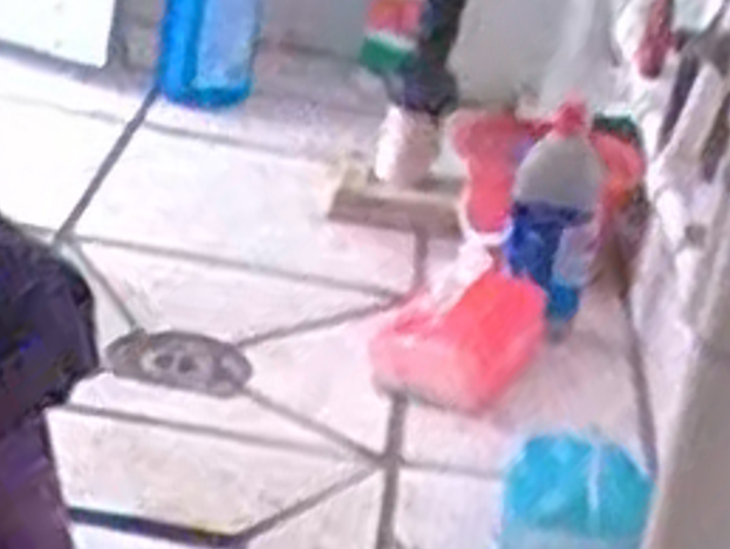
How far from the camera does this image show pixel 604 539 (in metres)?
1.12

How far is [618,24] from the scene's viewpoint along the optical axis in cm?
165.0

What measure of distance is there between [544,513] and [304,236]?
2.048ft

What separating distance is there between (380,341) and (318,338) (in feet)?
0.24

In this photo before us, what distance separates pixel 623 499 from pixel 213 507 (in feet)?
0.96

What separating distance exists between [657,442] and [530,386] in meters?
0.22

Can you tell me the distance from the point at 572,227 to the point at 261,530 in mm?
416

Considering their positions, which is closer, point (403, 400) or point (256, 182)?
point (403, 400)

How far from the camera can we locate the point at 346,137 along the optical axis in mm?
1791

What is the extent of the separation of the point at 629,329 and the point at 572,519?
0.34 m

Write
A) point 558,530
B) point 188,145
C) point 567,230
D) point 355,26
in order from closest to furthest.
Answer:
point 558,530 < point 567,230 < point 188,145 < point 355,26

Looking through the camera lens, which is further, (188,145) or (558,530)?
(188,145)

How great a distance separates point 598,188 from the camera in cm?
150.0

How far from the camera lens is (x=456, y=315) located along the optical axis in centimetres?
141.1

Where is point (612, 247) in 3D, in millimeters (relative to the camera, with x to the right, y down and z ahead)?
(208, -22, 1538)

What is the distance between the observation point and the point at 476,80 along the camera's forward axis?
190.7 centimetres

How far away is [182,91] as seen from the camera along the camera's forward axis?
1916 mm

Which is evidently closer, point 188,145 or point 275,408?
point 275,408

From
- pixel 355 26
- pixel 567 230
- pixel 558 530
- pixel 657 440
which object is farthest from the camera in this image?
pixel 355 26

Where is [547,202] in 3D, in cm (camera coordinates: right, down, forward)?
(15.1, -5.9, 151.3)

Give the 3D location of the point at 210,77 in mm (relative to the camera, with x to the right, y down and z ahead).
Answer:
(-160, -204, 1894)

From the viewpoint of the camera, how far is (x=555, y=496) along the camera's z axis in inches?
46.73

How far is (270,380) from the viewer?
145.5cm
